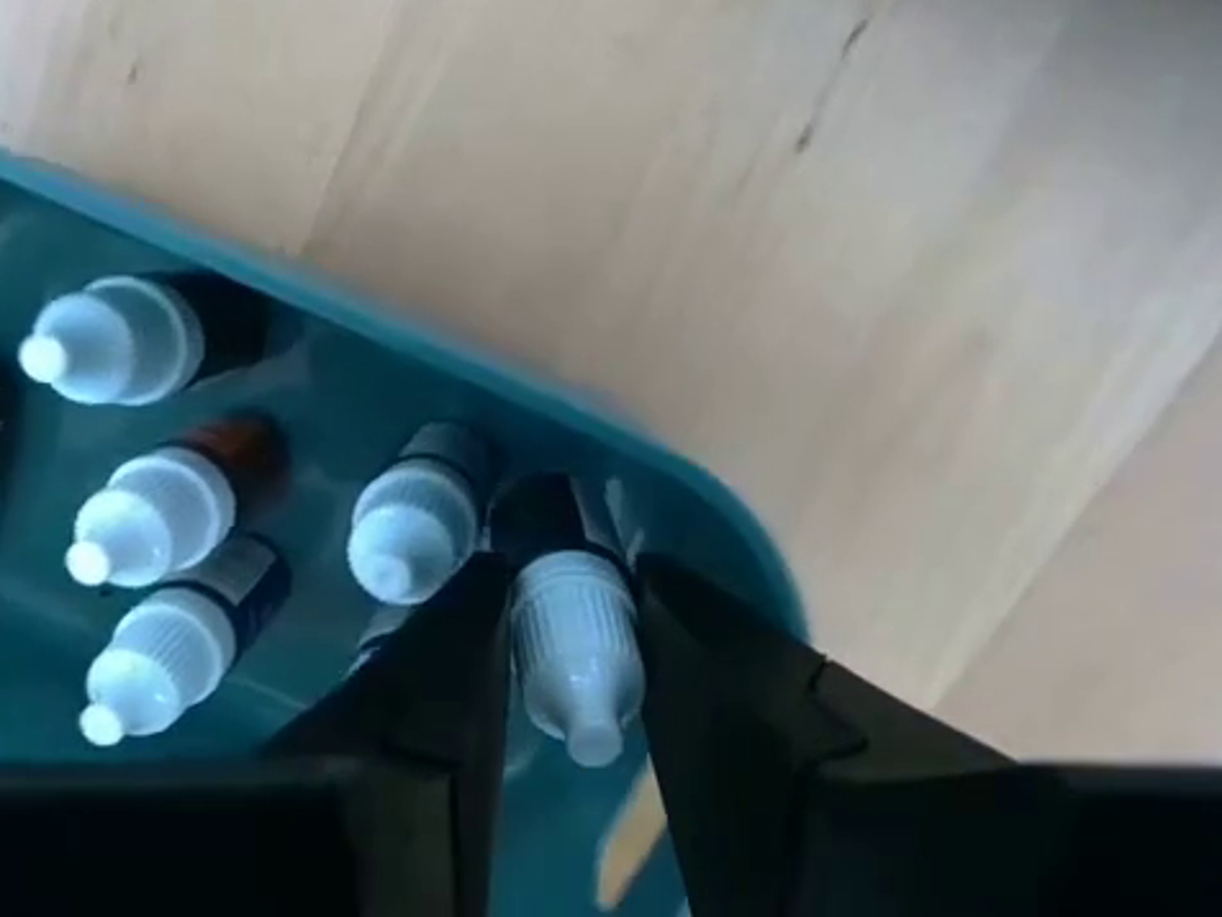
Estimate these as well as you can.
the small white-capped bottle at <186, 633> how wide
I need it in cm. Answer in a sentence.
Answer:
The estimated width of the small white-capped bottle at <186, 633> is 1.7 cm.
need distance the small white-capped bottle at <186, 633> to the tiny white-capped bottle at <581, 669>
I need it in cm. Answer in a sentence.
Answer:
distance from the small white-capped bottle at <186, 633> to the tiny white-capped bottle at <581, 669> is roughly 6.4 cm
Would you say the small white-capped bottle at <186, 633> or the tiny white-capped bottle at <581, 669> is farther from the camera? Answer in a sentence.
Answer:
Out of the small white-capped bottle at <186, 633> and the tiny white-capped bottle at <581, 669>, the one further from the camera is the small white-capped bottle.
